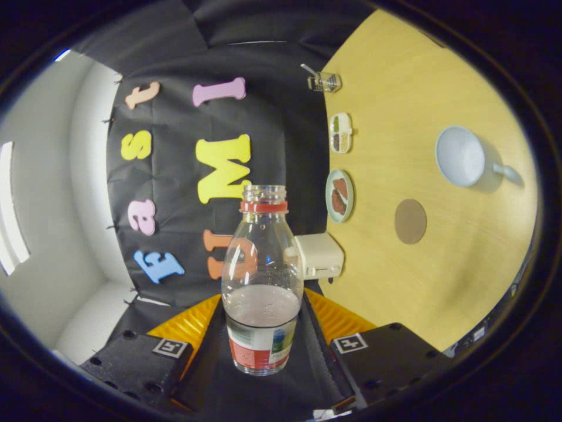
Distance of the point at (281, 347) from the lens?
0.110 m.
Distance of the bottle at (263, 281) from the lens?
0.107 m.
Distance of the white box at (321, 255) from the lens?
0.645 m.
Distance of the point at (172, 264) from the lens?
1.024 m.
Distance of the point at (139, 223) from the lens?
0.980 m.
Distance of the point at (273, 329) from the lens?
0.104 m.
